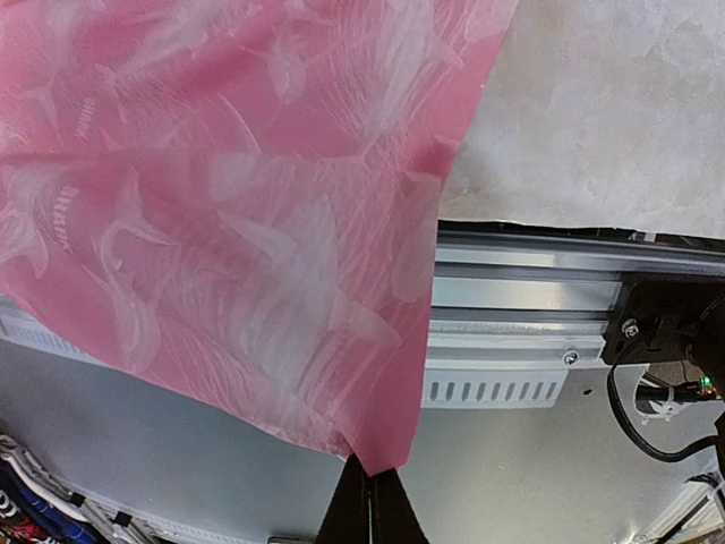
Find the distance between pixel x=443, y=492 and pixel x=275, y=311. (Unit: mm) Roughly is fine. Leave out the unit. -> 264
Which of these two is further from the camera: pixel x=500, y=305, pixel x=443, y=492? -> pixel x=443, y=492
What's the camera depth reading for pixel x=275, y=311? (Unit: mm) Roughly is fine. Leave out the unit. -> 186
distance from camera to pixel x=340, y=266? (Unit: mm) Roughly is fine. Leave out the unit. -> 175
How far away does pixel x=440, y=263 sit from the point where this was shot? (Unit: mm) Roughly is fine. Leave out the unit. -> 214
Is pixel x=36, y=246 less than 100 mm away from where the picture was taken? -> No.
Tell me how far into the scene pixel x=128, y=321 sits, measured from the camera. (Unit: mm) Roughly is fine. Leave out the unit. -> 197
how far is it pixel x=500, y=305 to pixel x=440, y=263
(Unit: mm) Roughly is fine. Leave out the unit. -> 47
